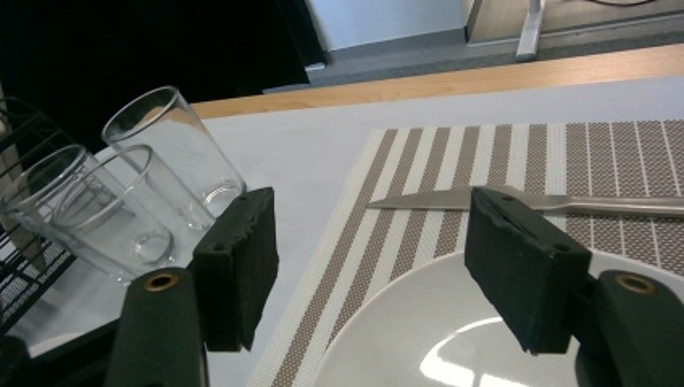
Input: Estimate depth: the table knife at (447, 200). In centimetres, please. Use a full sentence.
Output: Looking through the camera, the table knife at (447, 200) is about 23.2 centimetres away.
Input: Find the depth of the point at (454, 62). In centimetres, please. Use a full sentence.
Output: Measured from the camera, the point at (454, 62) is 153.6 centimetres away.
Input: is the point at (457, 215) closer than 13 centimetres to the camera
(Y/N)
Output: N.
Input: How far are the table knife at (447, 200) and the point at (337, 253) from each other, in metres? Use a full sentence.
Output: The 3D distance between the table knife at (447, 200) and the point at (337, 253) comes to 0.082 metres.
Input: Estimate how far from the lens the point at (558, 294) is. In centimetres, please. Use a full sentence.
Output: The point at (558, 294) has a depth from the camera of 6.9 centimetres.
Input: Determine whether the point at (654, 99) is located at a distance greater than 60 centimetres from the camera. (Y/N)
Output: N.
